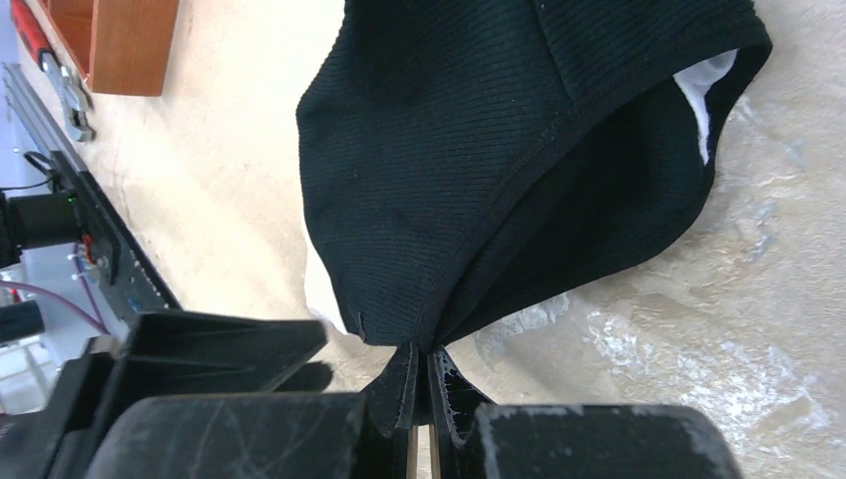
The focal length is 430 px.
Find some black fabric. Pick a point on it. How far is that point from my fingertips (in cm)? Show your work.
Where the fingertips would meet: pixel (423, 352), depth ≈ 14.6 cm
Black fabric: pixel (506, 177), depth ≈ 12.7 cm
Forward = object depth - fingertip depth = 12.7 - 14.6 = -1.9 cm
Right of the fingertips ≈ 2.4 cm
Down from the fingertips ≈ -5.6 cm
Straight-line distance = sqrt(forward^2 + right^2 + down^2) = sqrt((-1.9)^2 + 2.4^2 + (-5.6)^2) = 6.4 cm
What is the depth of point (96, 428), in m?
0.15
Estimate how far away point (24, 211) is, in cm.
48.3
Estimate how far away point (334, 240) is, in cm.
18.5
